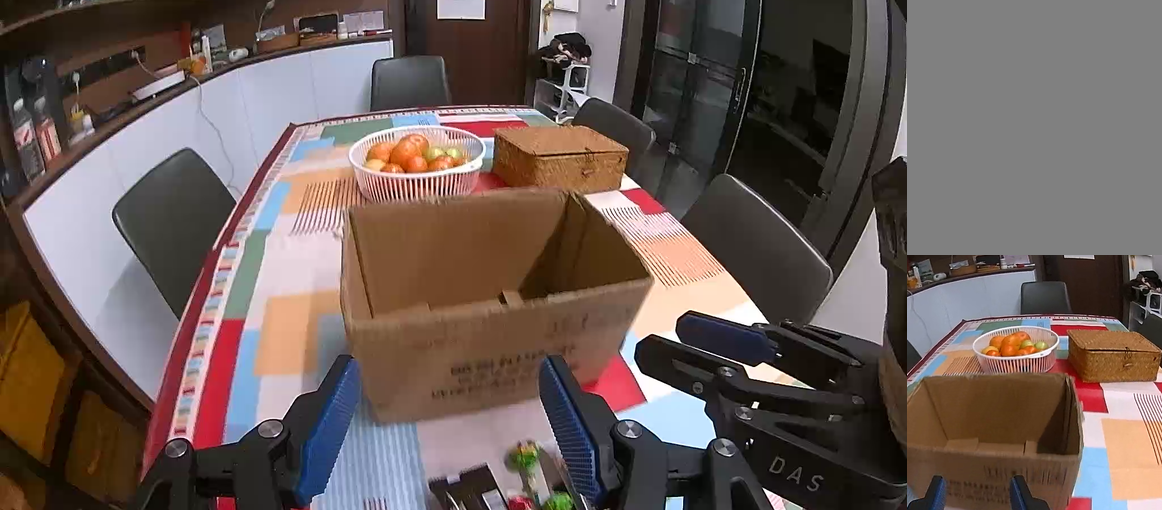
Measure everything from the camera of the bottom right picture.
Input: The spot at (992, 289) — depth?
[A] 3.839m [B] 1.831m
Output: [B] 1.831m
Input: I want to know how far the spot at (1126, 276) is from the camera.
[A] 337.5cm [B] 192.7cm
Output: [B] 192.7cm
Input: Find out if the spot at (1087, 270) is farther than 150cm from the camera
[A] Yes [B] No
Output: [A] Yes
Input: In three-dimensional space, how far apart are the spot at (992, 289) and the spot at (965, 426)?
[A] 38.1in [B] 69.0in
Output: [B] 69.0in
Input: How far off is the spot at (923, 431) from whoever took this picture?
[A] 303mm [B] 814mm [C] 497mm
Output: [A] 303mm
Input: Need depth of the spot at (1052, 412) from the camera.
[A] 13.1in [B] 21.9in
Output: [A] 13.1in
